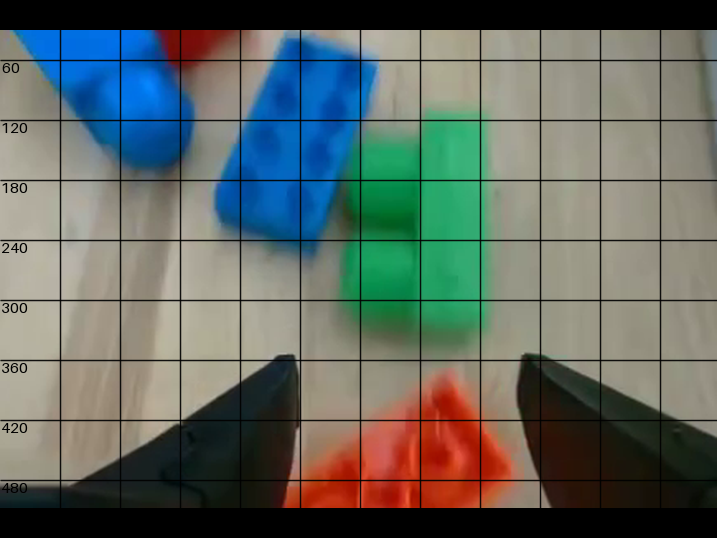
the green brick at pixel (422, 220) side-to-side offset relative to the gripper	0.7 cm to the right
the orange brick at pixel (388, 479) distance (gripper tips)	4.6 cm
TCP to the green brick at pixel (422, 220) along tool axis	4.5 cm
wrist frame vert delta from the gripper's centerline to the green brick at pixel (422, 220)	2.2 cm up
